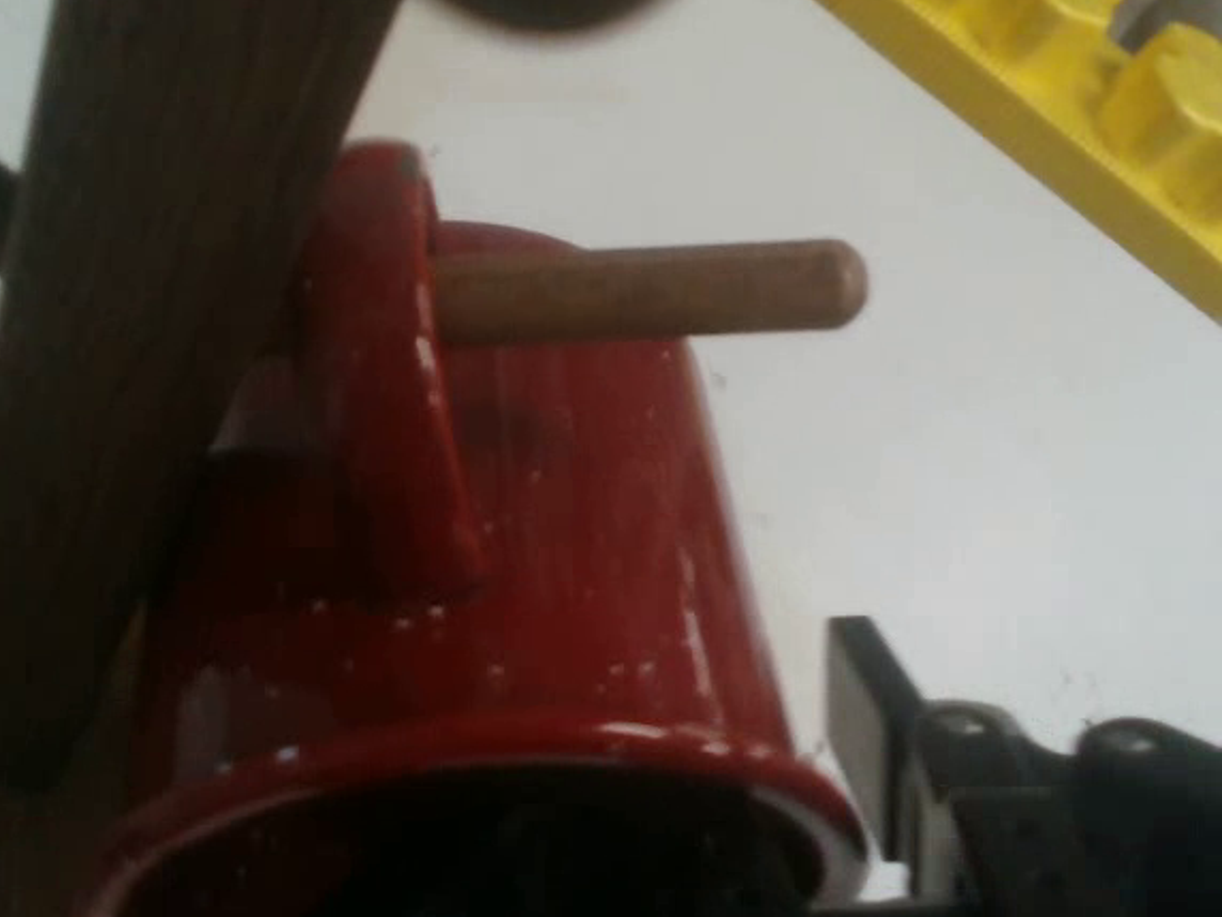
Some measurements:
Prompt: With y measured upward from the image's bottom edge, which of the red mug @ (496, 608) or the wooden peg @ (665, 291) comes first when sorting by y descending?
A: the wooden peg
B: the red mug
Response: A

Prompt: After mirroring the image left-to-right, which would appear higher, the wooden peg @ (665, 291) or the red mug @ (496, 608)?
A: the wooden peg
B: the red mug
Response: A

